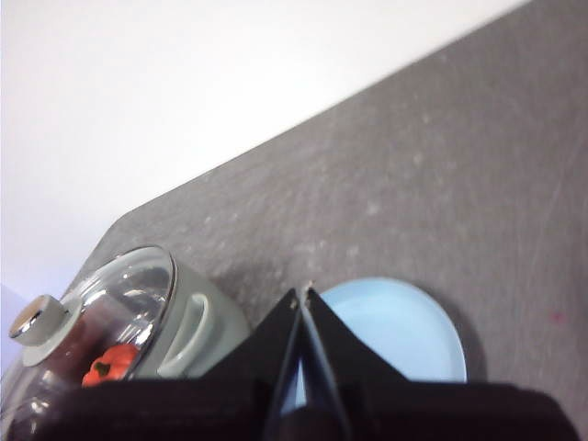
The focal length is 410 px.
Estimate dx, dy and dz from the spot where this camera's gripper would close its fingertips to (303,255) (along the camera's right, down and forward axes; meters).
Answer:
(0.003, 0.021, 0.391)

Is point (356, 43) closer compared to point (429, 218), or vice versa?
point (429, 218)

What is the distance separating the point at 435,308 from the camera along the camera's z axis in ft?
1.111

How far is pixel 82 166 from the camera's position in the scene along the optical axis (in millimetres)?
1011

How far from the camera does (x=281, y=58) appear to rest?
754 mm

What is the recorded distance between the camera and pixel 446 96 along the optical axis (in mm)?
578

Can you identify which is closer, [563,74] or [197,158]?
[563,74]

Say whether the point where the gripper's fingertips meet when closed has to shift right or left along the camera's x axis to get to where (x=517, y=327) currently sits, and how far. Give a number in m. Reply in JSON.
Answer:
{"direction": "right", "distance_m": 0.163}

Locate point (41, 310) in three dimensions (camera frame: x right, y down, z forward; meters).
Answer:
(-0.224, 0.079, 0.359)

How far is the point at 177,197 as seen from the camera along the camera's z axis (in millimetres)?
953

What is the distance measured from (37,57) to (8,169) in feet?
1.173

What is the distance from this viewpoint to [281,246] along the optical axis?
56.9cm

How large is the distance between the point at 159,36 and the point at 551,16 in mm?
634

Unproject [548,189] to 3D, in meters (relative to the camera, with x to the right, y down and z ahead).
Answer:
(0.224, -0.027, 0.379)

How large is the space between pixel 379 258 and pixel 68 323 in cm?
30.4

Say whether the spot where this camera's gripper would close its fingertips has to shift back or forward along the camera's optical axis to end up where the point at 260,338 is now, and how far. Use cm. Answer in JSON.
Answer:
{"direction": "back", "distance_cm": 3.9}

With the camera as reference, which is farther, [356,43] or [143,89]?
[143,89]

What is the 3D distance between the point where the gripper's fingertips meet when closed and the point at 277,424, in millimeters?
52

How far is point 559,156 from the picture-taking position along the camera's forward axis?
1.300 feet

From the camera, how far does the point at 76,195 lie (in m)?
1.077

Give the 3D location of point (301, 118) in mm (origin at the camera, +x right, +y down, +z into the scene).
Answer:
(1, -201, 830)

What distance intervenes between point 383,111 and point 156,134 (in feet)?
1.699

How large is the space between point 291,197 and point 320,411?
0.558 metres

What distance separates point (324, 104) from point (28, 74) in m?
0.621

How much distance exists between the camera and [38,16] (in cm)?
77.3

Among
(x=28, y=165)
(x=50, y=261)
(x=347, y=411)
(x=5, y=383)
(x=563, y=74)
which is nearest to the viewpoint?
(x=347, y=411)

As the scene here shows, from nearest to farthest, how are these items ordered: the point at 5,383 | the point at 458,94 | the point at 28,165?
the point at 5,383 → the point at 458,94 → the point at 28,165
